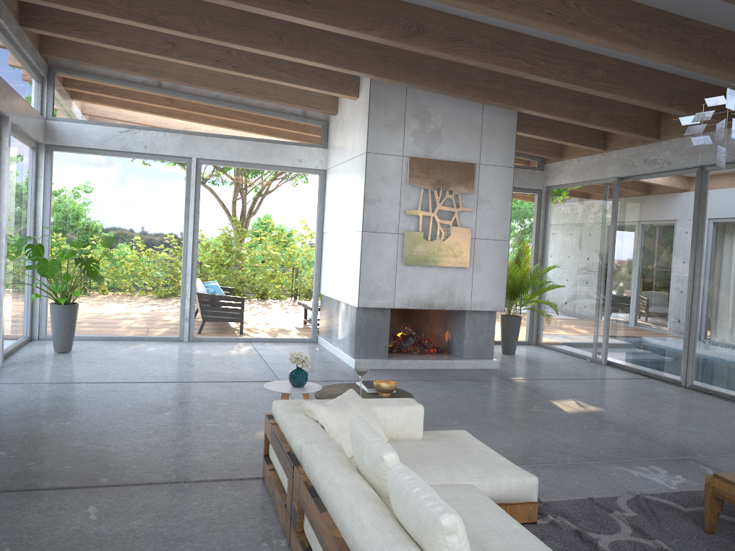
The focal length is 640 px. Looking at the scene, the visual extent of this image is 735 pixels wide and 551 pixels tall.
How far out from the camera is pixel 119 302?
9137mm

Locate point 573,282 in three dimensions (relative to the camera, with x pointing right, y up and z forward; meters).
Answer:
(3.27, -0.11, 10.18)

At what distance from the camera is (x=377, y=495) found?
2.58m

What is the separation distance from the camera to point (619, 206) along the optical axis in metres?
9.33

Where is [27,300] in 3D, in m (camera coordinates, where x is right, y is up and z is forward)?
(-4.59, -0.34, 8.66)

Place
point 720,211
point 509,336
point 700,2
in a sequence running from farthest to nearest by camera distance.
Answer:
point 509,336 > point 720,211 > point 700,2

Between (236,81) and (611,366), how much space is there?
6676mm

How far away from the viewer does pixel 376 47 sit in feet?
23.6

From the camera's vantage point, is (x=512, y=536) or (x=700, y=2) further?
(x=700, y=2)

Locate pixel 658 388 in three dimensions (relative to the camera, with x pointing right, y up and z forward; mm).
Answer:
(3545, -1376, 7828)

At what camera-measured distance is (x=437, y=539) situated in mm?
2041

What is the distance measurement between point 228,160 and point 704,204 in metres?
6.41

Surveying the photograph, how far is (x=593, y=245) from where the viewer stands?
973 centimetres

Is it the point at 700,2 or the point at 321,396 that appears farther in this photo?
the point at 700,2

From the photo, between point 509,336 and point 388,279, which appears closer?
point 388,279

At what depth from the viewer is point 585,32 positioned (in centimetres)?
529

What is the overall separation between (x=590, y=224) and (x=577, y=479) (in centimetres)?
618

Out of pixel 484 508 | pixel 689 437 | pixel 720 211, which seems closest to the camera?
pixel 484 508

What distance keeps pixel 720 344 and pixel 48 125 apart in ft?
29.6

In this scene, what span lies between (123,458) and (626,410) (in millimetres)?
4836

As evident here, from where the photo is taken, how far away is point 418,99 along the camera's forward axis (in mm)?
8021

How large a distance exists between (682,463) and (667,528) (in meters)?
1.43

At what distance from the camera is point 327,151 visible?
9.84 metres
